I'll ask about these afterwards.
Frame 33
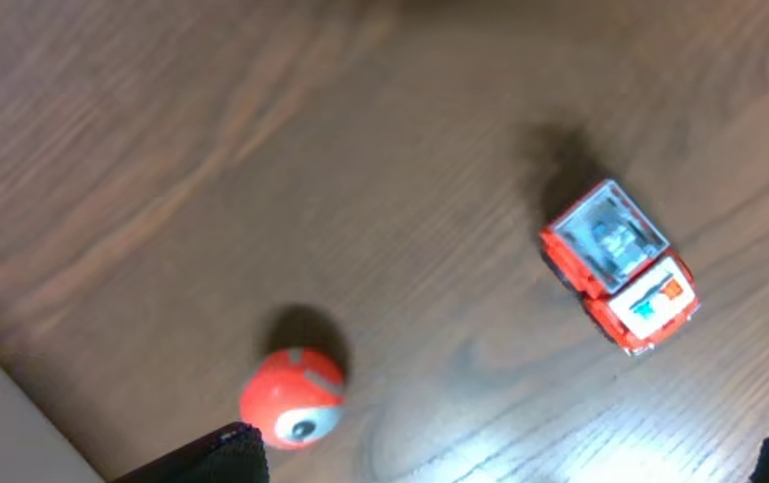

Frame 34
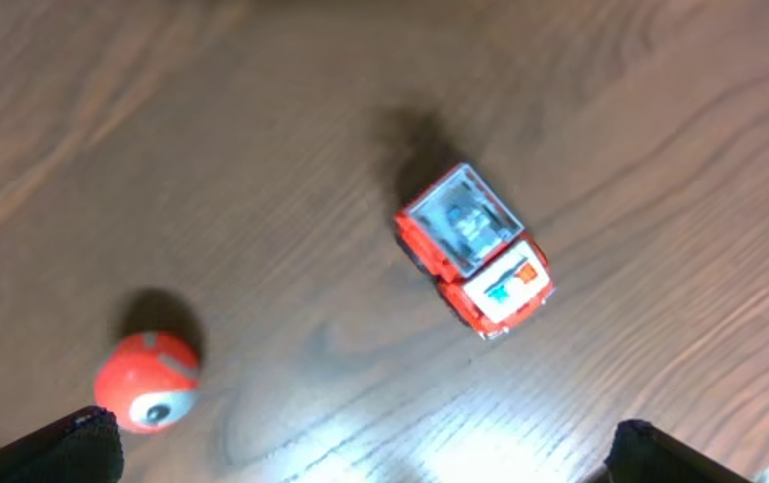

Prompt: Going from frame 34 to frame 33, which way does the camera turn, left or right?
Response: Left.

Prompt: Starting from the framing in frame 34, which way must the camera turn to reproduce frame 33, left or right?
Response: Left.

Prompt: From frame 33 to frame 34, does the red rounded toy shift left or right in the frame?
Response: Left.

